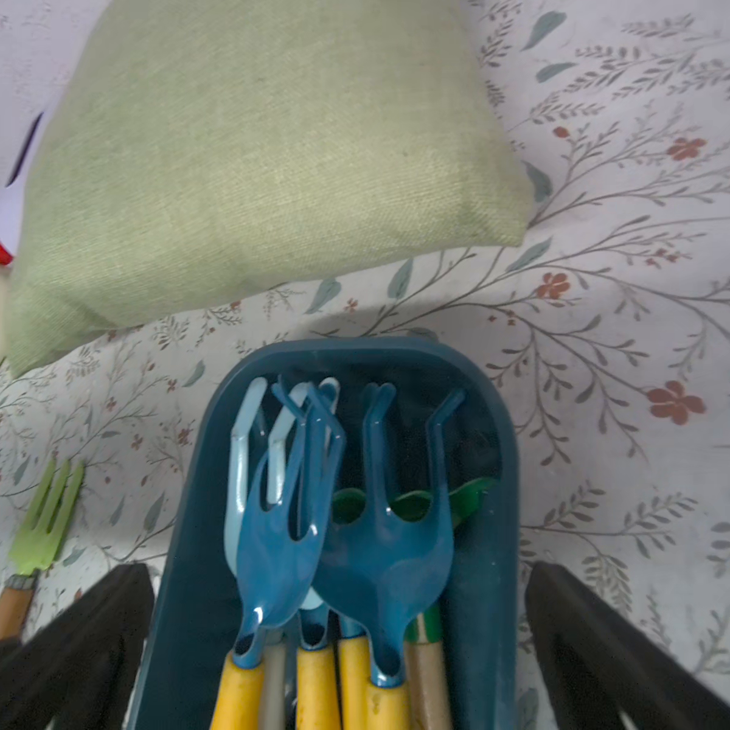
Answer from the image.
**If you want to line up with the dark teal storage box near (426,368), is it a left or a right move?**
right

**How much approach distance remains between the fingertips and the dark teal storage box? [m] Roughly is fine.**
approximately 0.10 m

